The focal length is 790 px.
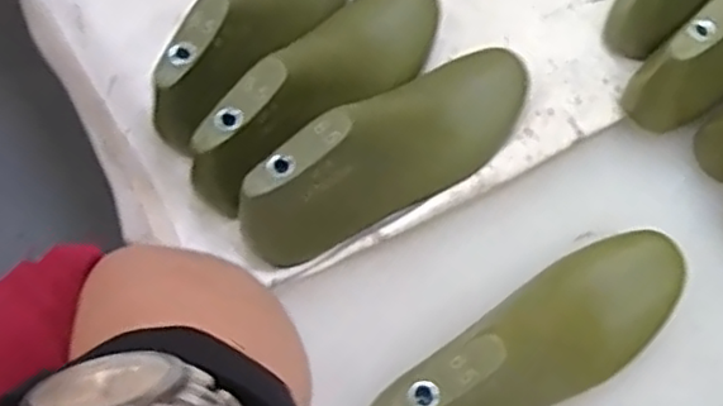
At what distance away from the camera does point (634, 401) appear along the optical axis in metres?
0.52

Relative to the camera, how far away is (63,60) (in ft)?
2.12

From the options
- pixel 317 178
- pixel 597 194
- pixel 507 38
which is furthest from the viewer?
pixel 507 38

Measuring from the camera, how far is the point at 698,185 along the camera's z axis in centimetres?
58.0

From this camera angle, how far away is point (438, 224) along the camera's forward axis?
1.821 ft

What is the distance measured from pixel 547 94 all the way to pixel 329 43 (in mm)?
169

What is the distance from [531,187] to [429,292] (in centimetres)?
11.0

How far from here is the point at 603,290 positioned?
0.50m

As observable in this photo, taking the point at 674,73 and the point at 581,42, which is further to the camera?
the point at 581,42

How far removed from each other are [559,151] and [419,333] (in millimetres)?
176

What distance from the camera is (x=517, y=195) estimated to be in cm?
56.8

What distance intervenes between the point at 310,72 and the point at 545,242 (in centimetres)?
20.2

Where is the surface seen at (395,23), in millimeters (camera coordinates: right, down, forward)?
(26, -136, 610)

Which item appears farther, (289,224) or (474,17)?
(474,17)

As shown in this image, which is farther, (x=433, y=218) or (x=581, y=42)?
(x=581, y=42)

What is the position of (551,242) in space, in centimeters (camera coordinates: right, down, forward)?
(13.5, 2.8, 55.4)

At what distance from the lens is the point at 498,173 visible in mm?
573

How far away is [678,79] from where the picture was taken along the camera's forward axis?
1.769ft

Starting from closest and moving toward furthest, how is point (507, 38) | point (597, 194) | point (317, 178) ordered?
point (317, 178)
point (597, 194)
point (507, 38)

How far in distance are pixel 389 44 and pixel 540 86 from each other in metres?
0.12

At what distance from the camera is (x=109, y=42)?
0.62 metres

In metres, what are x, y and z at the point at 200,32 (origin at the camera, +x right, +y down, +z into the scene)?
(-0.106, -0.112, 0.536)

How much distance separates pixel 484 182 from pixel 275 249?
159mm
